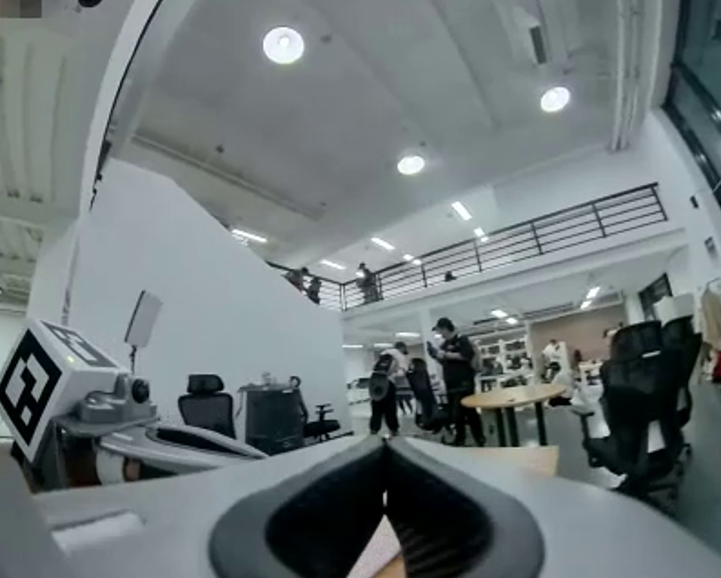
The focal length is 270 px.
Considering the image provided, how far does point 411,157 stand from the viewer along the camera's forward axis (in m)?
4.903

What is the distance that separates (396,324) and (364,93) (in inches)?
209.21

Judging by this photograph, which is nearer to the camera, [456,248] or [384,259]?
[456,248]

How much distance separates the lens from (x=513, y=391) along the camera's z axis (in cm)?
231.5

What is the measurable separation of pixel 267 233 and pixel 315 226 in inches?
65.99

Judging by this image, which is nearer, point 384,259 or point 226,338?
point 226,338

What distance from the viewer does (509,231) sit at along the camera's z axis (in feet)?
16.924

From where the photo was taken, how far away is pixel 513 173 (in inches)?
198.47

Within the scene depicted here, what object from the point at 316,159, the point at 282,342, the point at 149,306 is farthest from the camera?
the point at 316,159

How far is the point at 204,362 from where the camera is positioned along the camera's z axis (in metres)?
2.881

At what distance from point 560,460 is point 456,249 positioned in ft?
15.323

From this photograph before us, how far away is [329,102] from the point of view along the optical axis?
4.817 meters

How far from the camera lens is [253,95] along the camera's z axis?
4.512 m

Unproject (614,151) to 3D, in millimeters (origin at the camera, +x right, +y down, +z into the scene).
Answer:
(5115, -2930, 3941)

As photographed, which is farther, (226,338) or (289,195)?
(289,195)

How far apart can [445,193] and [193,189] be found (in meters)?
6.472

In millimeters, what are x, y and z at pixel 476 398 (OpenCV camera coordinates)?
(1097, 1048, 2340)

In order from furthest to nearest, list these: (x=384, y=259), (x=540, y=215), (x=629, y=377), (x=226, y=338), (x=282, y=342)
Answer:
(x=384, y=259) → (x=540, y=215) → (x=282, y=342) → (x=226, y=338) → (x=629, y=377)

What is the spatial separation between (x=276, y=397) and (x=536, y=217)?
5.676 metres

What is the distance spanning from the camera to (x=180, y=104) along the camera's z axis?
4.386 meters

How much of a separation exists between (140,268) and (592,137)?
25.674ft

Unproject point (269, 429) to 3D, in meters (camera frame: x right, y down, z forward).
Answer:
(-0.961, 1.440, 2.584)

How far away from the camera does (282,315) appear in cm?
410.2
